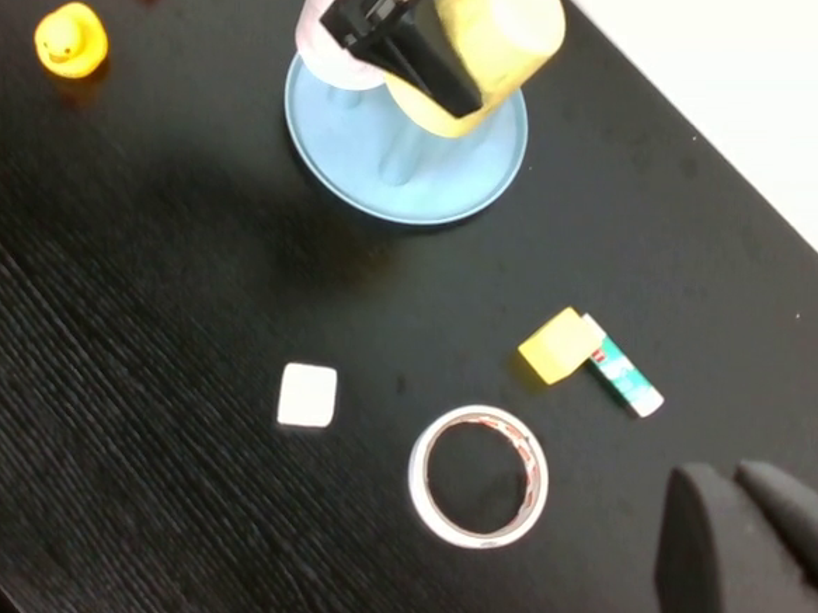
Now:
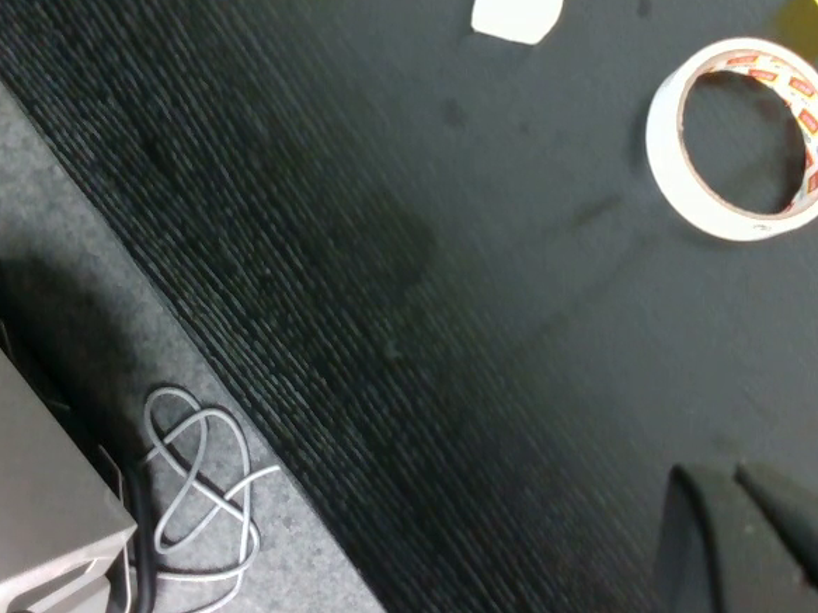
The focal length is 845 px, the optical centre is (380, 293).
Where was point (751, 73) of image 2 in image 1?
[481, 421]
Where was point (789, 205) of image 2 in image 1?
[516, 515]
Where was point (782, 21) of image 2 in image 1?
[501, 379]
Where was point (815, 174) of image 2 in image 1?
[530, 493]
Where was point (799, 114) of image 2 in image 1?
[517, 446]
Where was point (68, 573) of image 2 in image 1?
out of view
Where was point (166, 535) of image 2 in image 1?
out of view
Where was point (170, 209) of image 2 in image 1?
[66, 593]
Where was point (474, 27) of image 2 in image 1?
[281, 421]
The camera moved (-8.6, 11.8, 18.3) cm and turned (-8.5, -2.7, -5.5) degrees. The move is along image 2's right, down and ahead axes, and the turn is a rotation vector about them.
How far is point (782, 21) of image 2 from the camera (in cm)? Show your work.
In image 1: (501, 379)
Lens distortion: small
With the camera's turn undone = (501, 379) rotated by (8.5, 2.7, 5.5) degrees = (538, 267)
Parallax in y = 267 − 21 = 246 px
Pixels from centre = 267 − 293 = -26 px
Depth = (focal length × move down − pixels from centre × move ahead) ÷ parallax = (845 × 11.8 − (-26) × 18.3) ÷ 246 = (9971 − (-475.8)) ÷ 246 = 10446.8 ÷ 246 = 42.5 cm
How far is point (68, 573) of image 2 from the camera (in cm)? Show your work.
In image 1: out of view, so can't triangulate
Depth ≈ 91.3 cm
